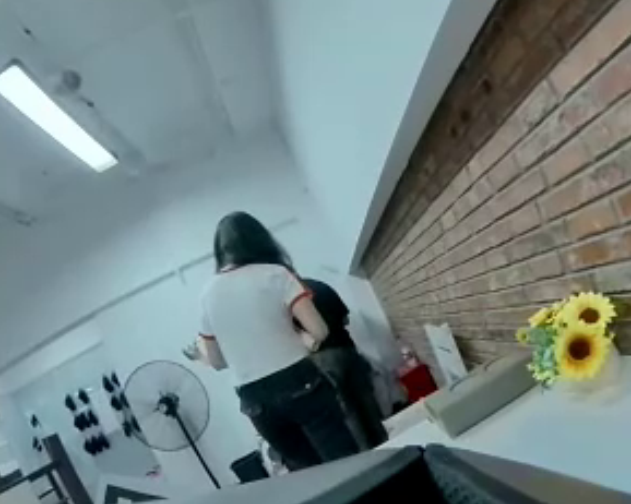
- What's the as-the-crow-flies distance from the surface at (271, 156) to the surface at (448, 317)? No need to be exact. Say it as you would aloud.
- Two hundred sixty-eight centimetres.
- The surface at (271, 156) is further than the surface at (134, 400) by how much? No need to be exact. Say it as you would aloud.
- Sixty centimetres.
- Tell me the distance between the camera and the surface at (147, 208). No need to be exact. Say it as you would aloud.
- Three hundred forty-four centimetres.
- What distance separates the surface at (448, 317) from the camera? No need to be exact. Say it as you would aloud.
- One hundred thirty-four centimetres.
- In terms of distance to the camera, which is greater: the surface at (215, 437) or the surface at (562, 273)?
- The surface at (215, 437).
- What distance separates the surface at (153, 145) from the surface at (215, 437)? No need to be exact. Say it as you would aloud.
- Two hundred seventy-six centimetres.
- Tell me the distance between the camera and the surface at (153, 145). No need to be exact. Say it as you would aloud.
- Three hundred twenty-three centimetres.
